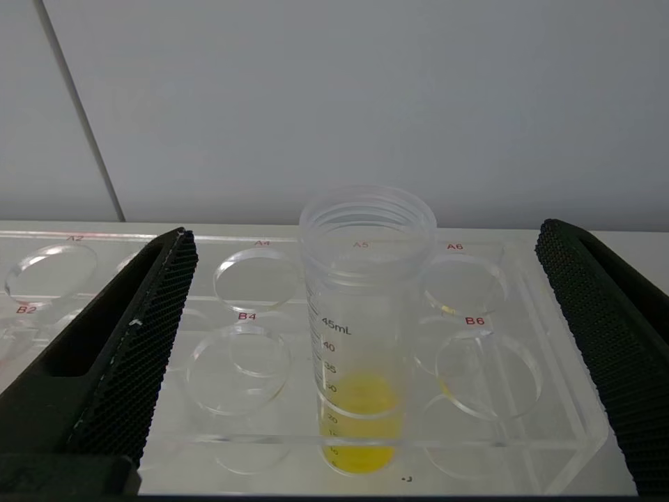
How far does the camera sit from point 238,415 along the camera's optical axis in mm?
185

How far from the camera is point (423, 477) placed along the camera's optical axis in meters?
0.17

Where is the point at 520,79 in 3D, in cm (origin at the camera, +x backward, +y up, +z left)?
(-25.1, 9.5, -10.3)

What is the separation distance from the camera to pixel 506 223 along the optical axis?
0.31 meters

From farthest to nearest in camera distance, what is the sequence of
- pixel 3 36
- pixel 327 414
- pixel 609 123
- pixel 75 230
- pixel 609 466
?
pixel 75 230 > pixel 609 123 > pixel 3 36 > pixel 609 466 > pixel 327 414

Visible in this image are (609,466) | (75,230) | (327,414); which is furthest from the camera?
(75,230)

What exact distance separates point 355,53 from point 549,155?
0.447 ft

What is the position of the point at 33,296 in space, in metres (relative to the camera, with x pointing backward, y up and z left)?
(-0.245, -0.025, 0.165)

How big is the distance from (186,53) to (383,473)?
0.22 metres

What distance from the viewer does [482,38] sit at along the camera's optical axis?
237 millimetres

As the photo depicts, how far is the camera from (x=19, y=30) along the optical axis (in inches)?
9.15

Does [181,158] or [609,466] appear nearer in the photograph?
[609,466]

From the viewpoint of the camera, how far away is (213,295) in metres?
0.24

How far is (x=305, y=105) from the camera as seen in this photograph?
0.851 feet

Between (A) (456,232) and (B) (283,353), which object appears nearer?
(B) (283,353)

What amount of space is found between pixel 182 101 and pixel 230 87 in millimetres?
30

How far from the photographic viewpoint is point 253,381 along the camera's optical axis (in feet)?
0.64

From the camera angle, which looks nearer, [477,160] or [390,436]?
[390,436]

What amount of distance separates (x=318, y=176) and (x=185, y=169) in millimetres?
84

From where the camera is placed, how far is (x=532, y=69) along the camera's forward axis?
247mm

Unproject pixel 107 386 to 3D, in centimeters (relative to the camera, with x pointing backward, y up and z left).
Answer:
(-7.4, -2.3, 3.8)

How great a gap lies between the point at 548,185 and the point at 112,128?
274 mm

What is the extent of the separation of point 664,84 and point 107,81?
1.015 feet
